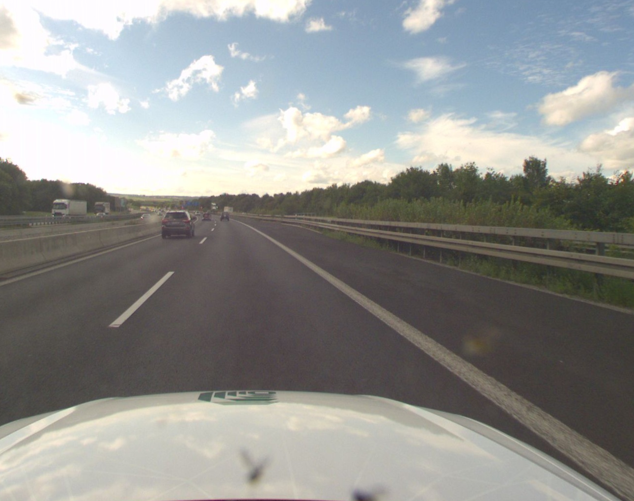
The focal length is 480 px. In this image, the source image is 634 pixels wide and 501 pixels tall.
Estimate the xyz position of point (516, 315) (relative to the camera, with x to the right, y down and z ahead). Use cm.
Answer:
(276, 88, 761)

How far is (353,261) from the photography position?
49.9ft

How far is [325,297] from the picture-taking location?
8799 millimetres

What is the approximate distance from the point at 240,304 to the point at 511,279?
699 centimetres

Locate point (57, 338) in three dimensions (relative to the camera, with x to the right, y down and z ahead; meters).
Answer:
(-3.22, 1.09, 5.52)

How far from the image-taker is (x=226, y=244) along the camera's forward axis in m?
22.5

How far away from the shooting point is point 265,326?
6524 mm

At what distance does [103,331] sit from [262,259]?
9676mm

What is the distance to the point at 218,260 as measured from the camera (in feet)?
49.5

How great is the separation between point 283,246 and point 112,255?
24.8ft

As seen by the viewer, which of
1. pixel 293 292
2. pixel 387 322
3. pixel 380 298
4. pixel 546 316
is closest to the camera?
pixel 387 322

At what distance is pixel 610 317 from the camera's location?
296 inches

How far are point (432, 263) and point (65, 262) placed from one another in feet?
37.0

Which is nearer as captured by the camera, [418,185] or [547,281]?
[547,281]

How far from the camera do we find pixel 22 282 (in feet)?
32.5

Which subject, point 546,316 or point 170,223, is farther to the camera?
point 170,223

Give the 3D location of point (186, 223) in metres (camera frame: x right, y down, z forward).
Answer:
(-7.77, -1.58, 27.09)

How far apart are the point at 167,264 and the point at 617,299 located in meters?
10.6

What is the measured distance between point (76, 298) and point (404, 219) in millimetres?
14131

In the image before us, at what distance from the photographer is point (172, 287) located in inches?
382

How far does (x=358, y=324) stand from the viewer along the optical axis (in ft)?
22.0

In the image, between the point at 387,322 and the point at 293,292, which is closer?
the point at 387,322

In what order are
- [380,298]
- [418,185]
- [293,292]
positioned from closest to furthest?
[380,298], [293,292], [418,185]
